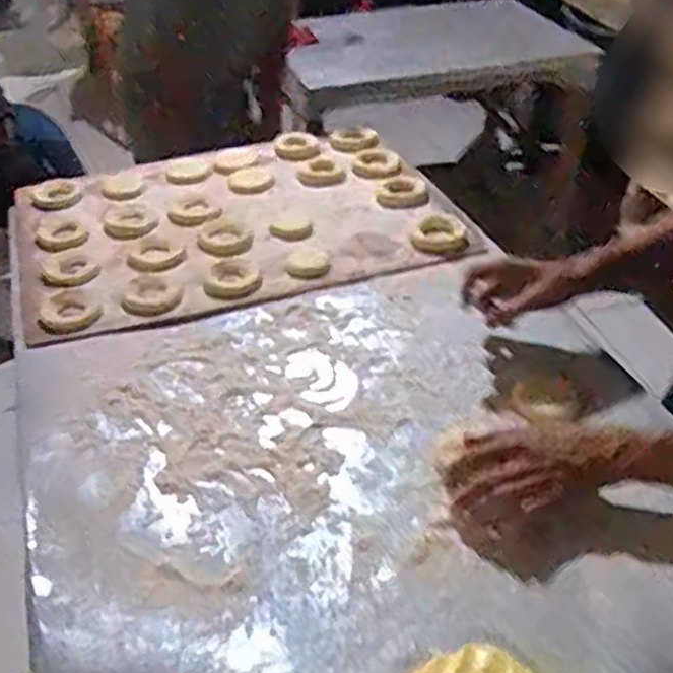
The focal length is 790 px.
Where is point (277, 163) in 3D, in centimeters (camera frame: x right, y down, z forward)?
(-9.5, -27.7, 124.9)

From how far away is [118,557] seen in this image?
689mm

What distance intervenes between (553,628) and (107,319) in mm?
609

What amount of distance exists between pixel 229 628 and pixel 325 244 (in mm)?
577

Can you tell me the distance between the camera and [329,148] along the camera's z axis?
1276 millimetres

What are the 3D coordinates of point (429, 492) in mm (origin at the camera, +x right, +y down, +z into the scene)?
(84, 143, 736)

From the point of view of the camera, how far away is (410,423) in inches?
32.00

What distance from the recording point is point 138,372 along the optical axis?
0.905 meters

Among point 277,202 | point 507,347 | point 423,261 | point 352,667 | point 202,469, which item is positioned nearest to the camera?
point 352,667

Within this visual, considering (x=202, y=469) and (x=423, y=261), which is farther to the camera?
(x=423, y=261)

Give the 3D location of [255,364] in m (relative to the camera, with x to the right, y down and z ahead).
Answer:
(-0.095, 0.032, 0.904)

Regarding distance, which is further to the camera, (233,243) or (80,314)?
(233,243)

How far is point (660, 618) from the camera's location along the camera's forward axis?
0.638 metres

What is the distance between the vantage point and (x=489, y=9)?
7.869 ft

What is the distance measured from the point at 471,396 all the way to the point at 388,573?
238mm

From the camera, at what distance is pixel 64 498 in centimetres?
73.4

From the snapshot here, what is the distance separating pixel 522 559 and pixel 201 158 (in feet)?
2.803

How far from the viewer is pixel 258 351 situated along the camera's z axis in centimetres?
92.2

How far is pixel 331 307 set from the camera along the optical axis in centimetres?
97.9

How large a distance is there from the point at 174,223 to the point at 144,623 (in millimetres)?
623

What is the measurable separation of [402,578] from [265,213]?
63.9 cm

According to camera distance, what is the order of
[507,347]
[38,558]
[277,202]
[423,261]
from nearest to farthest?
[38,558], [507,347], [423,261], [277,202]

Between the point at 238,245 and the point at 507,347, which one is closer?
the point at 507,347
